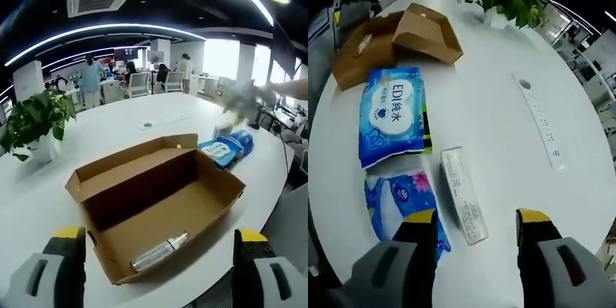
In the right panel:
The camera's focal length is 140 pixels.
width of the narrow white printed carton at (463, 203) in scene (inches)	1.1
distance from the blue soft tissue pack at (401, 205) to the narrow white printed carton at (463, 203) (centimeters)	7.1
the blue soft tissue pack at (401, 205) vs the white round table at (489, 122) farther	white round table
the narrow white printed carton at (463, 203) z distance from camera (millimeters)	144
